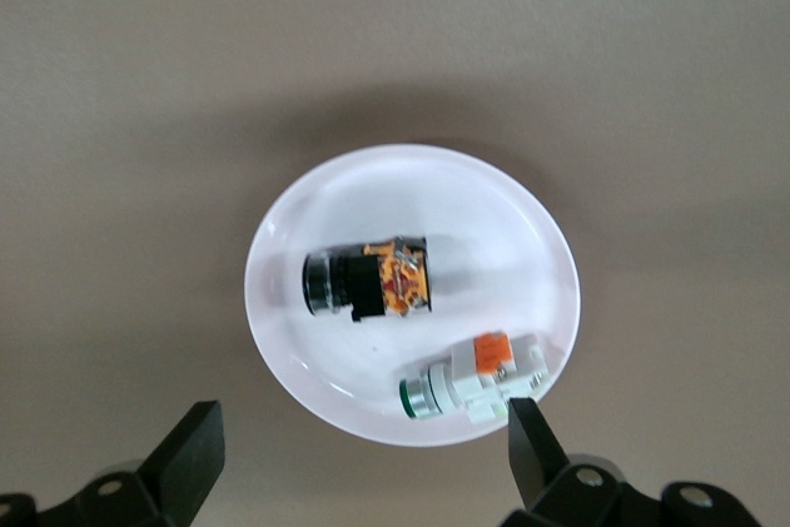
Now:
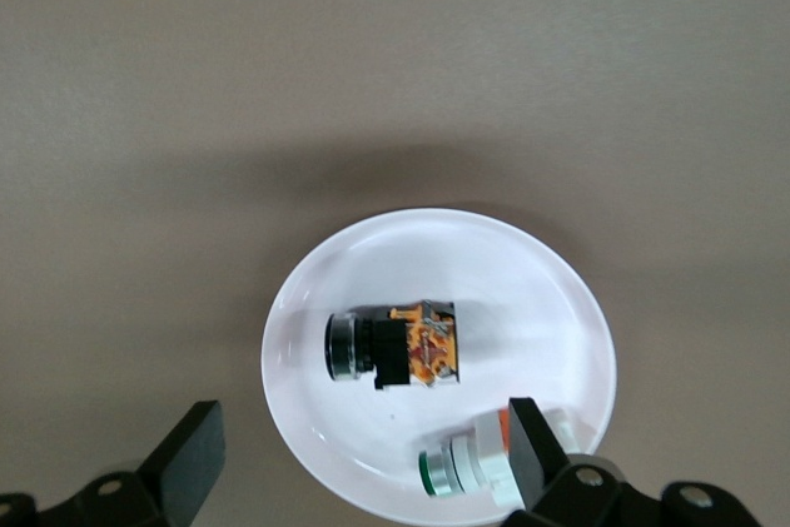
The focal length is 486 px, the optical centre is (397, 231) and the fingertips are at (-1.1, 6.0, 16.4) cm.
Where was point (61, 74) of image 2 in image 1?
[25, 28]
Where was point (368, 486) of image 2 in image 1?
[355, 413]
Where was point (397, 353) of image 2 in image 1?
[372, 286]
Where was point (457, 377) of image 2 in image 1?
[429, 307]
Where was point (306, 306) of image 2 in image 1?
[284, 246]
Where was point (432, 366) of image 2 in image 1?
[405, 297]
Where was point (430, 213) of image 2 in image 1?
[400, 150]
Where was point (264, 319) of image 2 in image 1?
[245, 262]
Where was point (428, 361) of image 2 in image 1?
[401, 292]
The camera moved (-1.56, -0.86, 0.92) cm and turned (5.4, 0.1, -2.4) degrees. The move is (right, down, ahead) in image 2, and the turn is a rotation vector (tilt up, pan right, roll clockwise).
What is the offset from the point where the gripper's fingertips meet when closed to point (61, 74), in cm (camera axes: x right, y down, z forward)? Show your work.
Match in image 1: (25, 28)
Lens distortion: small
Without the rotation = (25, 28) rotated by (-5.4, -0.1, 2.4) degrees = (44, 65)
Parallax in x = 44 − 61 = -17 px
Pixels from centre = 44 − 397 = -353 px
Depth = (focal length × move right − pixels from centre × move ahead) / parallax = (486 × (-1.56) − (-353) × 0.92) / (-17) = (-758.16 − (-324.76)) / (-17) = -433.4 / (-17) = 25.5 cm
Right of the camera ≈ -17.8 cm
Down from the camera ≈ -8.3 cm
From the fingertips = (right, down, depth) − fingertips = (-17.8, -8.3, 25.5) − (-1.1, 6.0, 16.4) = (-16.7, -14.3, 9.1) cm
Between the fingers? no
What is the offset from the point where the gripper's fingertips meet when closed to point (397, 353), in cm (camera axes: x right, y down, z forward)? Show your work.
Match in image 1: (372, 286)
Lens distortion: small
Without the rotation = (372, 286) rotated by (-5.4, -0.1, 2.4) degrees = (367, 332)
Parallax in x = 367 − 397 = -30 px
Pixels from centre = 367 − 397 = -30 px
Depth = (focal length × move right − pixels from centre × move ahead) / parallax = (486 × (-1.56) − (-30) × 0.92) / (-30) = (-758.16 − (-27.6)) / (-30) = -730.56 / (-30) = 24.4 cm
Right of the camera = (x − centre x) × depth / focal length = (397 − 397) × 24.4 / 486 = 0.0 cm
Down from the camera = (y − centre y) × depth / focal length = (353 − 231) × 24.4 / 486 = 6.1 cm
From the fingertips = (right, down, depth) − fingertips = (0.0, 6.1, 24.4) − (-1.1, 6.0, 16.4) = (1.1, 0.1, 8.0) cm
Between the fingers? no
